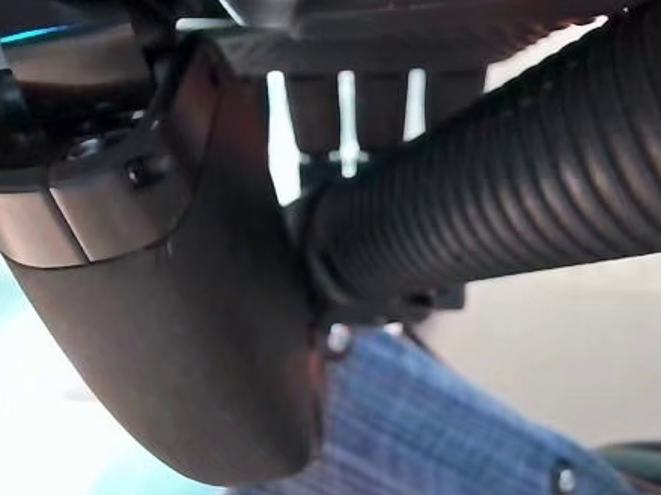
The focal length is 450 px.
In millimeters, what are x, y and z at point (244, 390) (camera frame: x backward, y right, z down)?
(-83, -15, 26)

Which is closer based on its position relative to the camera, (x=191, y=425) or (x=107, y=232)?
(x=107, y=232)

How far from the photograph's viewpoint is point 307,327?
103 millimetres

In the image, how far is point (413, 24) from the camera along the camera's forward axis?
61mm

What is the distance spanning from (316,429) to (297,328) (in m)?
0.02

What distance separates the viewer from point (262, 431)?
0.294 feet

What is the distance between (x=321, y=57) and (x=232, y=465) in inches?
3.14

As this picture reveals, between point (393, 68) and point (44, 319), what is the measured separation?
72 millimetres

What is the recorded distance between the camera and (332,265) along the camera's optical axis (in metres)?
0.10

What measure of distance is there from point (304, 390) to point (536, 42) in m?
0.08

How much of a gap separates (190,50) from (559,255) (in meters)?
0.07

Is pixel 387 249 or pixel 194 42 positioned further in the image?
pixel 387 249

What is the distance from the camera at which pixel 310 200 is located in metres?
0.11

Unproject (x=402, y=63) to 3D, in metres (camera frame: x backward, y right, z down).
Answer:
(-0.077, 0.013, -0.032)

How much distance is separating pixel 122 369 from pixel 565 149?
80mm

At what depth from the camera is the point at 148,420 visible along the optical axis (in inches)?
3.32

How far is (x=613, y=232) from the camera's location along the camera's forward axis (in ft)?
0.24

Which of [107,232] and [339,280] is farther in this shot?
[339,280]

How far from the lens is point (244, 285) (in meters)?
0.08

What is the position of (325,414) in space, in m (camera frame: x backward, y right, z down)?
(-0.105, -0.001, 0.037)

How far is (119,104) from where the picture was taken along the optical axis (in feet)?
0.20
